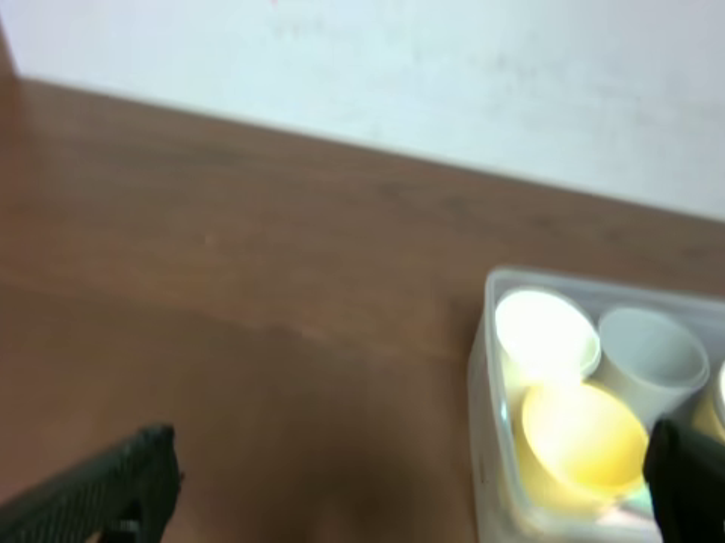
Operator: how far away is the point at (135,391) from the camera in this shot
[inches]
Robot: 14.2
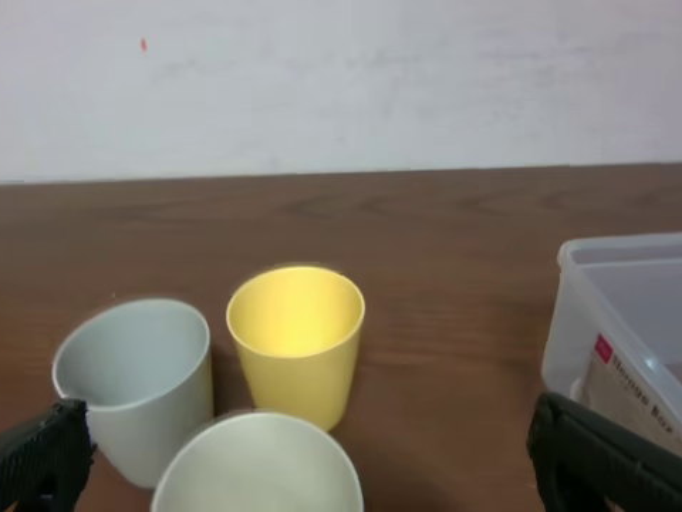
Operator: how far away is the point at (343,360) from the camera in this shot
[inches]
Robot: 10.0
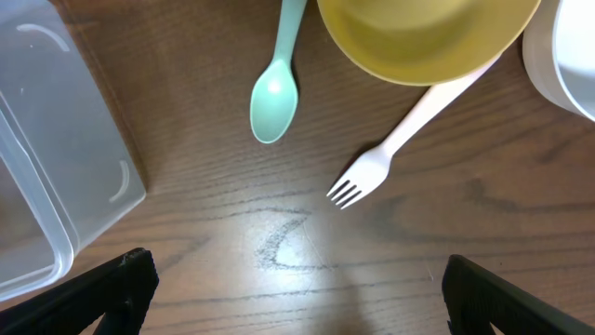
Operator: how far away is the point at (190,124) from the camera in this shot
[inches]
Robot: 9.1
